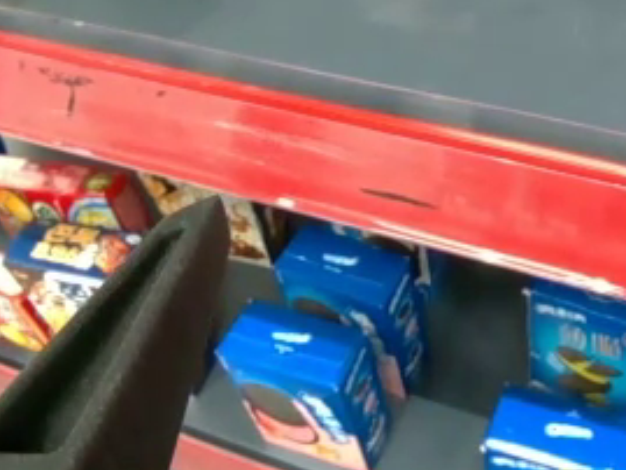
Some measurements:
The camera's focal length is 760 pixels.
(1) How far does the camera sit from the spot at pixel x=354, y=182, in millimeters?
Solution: 256 millimeters
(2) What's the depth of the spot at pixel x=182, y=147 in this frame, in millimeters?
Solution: 291 millimeters
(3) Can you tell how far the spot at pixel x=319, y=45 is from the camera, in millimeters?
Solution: 270 millimeters
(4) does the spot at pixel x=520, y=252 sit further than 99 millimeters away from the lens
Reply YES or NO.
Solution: YES
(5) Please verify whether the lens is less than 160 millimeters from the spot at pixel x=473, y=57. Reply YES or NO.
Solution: NO
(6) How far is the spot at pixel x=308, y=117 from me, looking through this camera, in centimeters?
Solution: 25.3 centimeters
